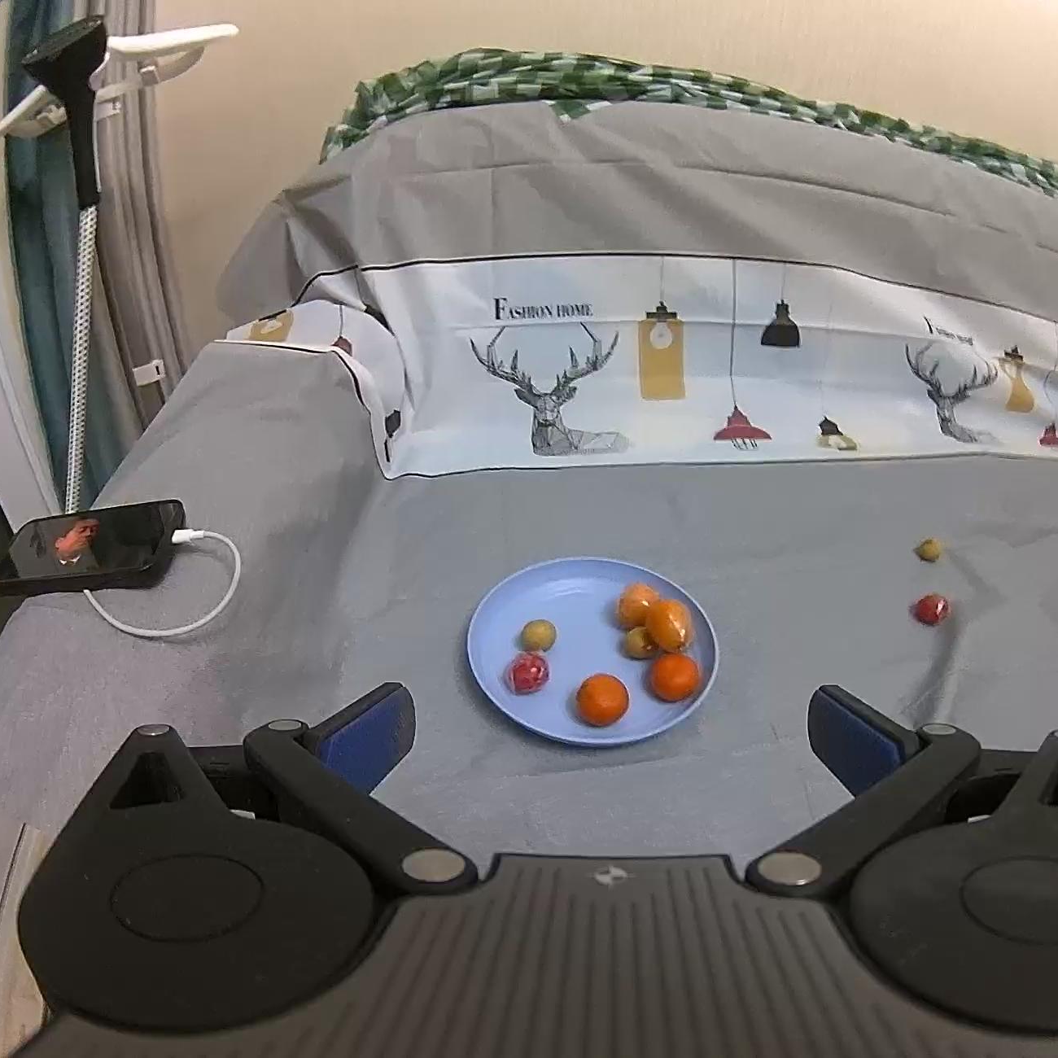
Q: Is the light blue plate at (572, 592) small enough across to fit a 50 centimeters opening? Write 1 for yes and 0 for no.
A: 1
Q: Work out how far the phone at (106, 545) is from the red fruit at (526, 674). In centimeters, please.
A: roughly 32.7 centimeters
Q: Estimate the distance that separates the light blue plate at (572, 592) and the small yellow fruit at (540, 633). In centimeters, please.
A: roughly 6.8 centimeters
